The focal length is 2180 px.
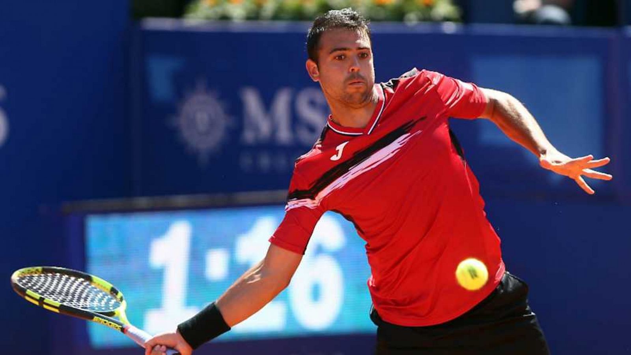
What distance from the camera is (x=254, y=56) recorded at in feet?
52.1

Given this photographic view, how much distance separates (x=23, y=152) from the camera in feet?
47.6

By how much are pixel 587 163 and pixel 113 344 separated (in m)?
4.88

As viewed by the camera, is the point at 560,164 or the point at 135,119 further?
the point at 135,119

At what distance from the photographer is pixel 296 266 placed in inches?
320

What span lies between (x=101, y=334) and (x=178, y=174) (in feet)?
12.6

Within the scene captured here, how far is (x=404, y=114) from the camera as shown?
27.0ft

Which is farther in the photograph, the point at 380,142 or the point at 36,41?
the point at 36,41

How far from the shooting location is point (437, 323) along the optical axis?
804 cm

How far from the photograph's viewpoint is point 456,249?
26.3 feet

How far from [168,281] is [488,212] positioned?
1.86 meters

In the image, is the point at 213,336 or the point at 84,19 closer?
the point at 213,336

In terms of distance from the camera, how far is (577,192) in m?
14.1

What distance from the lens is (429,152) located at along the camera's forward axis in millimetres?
8062

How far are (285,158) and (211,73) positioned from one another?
815 mm

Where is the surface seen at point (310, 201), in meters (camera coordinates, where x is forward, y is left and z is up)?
(8.11, 0.02, -0.09)

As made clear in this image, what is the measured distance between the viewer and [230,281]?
1238 centimetres

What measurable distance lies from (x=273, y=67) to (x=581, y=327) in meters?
4.26

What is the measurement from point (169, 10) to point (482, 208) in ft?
40.8

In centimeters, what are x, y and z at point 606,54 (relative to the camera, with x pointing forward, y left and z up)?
(1564, -208, 88)

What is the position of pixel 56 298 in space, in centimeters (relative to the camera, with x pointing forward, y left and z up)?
(860, 102, -48)
